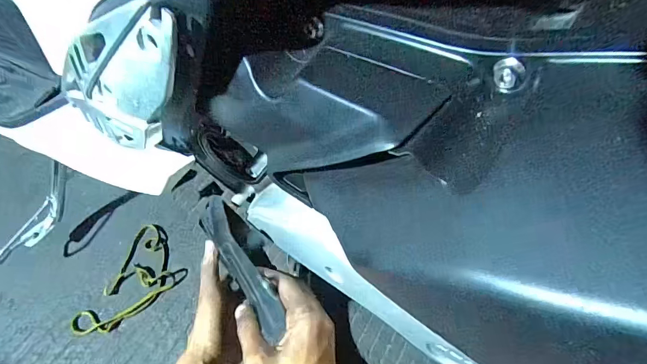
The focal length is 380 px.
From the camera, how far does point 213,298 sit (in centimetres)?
40.8

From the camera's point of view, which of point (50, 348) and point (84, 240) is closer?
point (50, 348)

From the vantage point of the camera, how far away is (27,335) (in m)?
0.583

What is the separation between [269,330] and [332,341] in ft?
0.176

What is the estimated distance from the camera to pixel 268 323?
31.6 centimetres

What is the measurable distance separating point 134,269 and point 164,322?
11.1 centimetres

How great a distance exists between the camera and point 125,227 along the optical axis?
2.217ft

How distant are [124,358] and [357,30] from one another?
0.598 metres

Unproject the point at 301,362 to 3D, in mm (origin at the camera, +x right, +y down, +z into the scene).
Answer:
(-17, 139, 290)

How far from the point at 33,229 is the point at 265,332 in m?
0.516

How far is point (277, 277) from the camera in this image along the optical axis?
334 mm

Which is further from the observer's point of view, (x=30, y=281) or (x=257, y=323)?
(x=30, y=281)

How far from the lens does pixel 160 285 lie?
618mm

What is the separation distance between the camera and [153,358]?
22.26 inches

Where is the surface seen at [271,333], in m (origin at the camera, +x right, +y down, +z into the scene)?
(-0.043, 0.126, 0.312)

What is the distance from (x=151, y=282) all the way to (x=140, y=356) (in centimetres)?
11.1

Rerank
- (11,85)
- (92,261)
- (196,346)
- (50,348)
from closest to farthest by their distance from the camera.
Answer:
(196,346)
(11,85)
(50,348)
(92,261)

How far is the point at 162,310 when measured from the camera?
0.598m

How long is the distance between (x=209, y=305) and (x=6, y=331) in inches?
16.80

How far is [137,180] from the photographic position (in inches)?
13.59

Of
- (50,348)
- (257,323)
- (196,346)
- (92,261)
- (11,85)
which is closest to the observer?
(257,323)

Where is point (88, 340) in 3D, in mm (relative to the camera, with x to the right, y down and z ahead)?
(-360, 243, 575)

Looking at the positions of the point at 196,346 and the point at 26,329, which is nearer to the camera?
the point at 196,346
